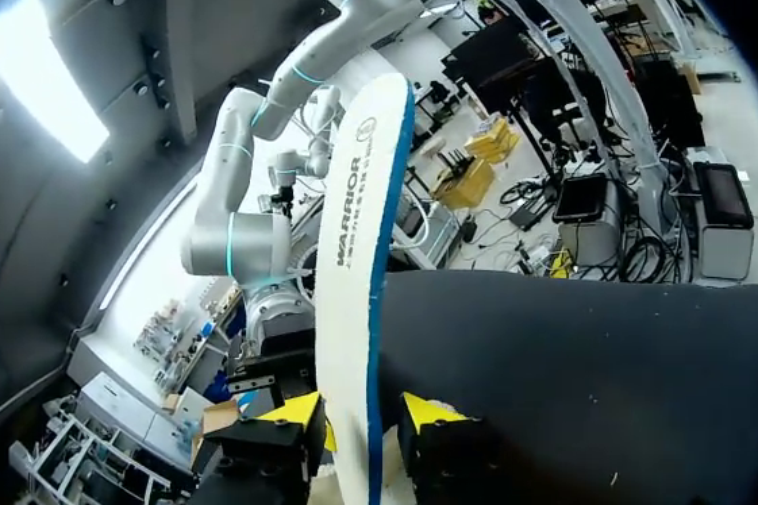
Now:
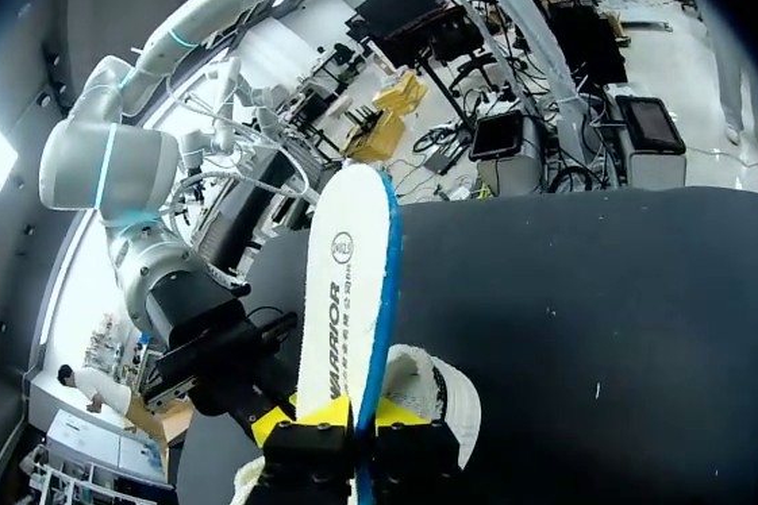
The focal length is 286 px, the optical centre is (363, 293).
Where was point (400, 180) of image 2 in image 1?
[484, 231]
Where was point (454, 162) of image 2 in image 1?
[538, 219]
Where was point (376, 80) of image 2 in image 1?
[470, 123]
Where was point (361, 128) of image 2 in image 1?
[452, 172]
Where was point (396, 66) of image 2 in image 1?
[489, 112]
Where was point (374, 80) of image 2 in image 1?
[468, 123]
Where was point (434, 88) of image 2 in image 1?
[524, 139]
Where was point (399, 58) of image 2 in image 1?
[492, 105]
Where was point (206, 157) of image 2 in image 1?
[298, 177]
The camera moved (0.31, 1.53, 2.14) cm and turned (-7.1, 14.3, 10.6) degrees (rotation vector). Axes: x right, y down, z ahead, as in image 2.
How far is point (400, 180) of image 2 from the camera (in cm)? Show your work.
Match in image 1: (484, 231)
Lens distortion: too large to triangulate
Depth ≈ 177.4 cm
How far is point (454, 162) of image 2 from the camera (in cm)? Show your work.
Match in image 1: (538, 219)
Lens distortion: too large to triangulate
Depth ≈ 147.5 cm
